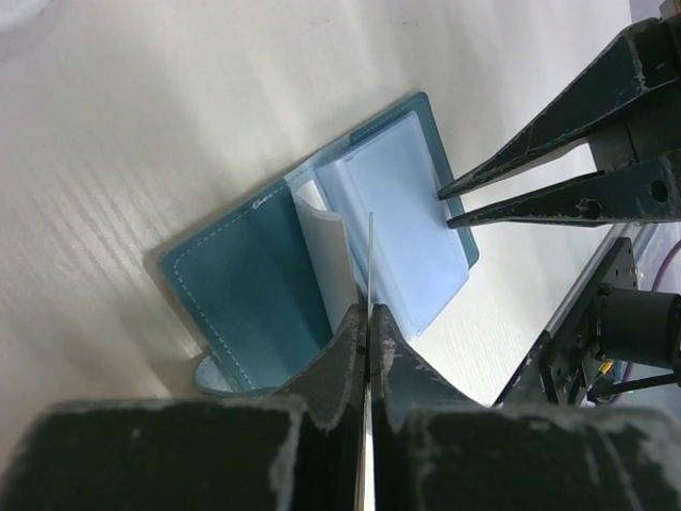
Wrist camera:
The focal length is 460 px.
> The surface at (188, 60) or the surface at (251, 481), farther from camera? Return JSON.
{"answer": "surface at (188, 60)"}
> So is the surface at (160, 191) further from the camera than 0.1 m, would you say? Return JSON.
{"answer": true}
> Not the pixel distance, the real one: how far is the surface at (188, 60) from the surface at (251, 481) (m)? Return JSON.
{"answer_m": 0.162}
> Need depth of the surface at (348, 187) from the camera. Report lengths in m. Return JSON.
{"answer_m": 0.194}
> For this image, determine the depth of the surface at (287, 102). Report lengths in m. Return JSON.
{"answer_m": 0.188}
